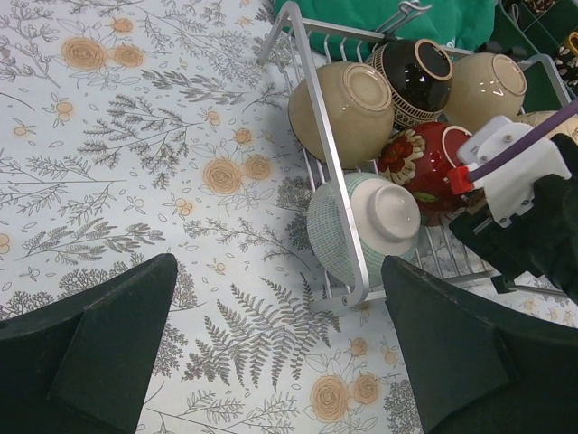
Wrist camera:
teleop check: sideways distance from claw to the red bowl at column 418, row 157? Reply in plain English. The side-to-side move that centers the gripper on the red bowl at column 418, row 157 is 13.3 cm to the right.
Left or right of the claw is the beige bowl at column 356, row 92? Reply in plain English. Measured against the claw, the beige bowl at column 356, row 92 lies right.
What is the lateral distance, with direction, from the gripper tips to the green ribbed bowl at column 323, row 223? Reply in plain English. Laterally, the green ribbed bowl at column 323, row 223 lies away from the gripper tips by 3.7 cm to the right.
